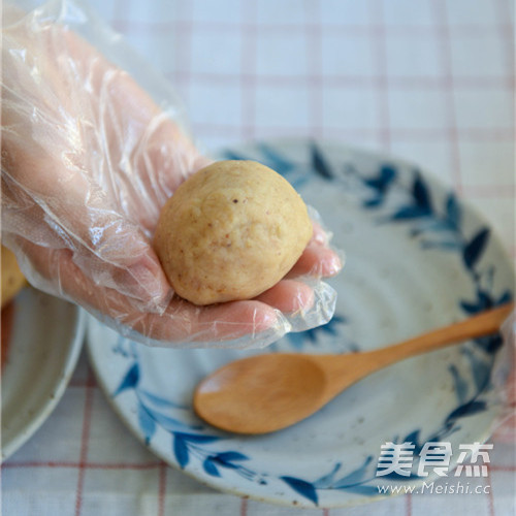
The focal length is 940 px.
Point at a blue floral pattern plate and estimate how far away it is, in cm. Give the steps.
Location: (373, 310)
Endpoints: (187, 471), (484, 223)
Span in pixels = √((484 − 187)² + (471 − 223)²) = 387 px
Actual span ≈ 17.5 cm
Distance from the camera = focal length × actual span / span in pixels = 940 × 17.5 / 387 = 42.5 cm
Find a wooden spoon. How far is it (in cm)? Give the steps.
Location: (312, 378)
Endpoints: (197, 412), (510, 310)
Span in pixels = √((510 − 197)² + (412 − 310)²) = 329 px
Actual span ≈ 14.4 cm
Distance from the camera = focal length × actual span / span in pixels = 940 × 14.4 / 329 = 41.1 cm
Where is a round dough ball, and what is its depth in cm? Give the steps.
Location: (230, 231)
Endpoints: (166, 270), (298, 194)
Span in pixels = √((298 − 166)² + (270 − 194)²) = 152 px
Actual span ≈ 5.9 cm
Distance from the camera = focal length × actual span / span in pixels = 940 × 5.9 / 152 = 36.5 cm
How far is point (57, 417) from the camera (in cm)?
41.6
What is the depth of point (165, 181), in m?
0.422
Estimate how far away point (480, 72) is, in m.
0.564
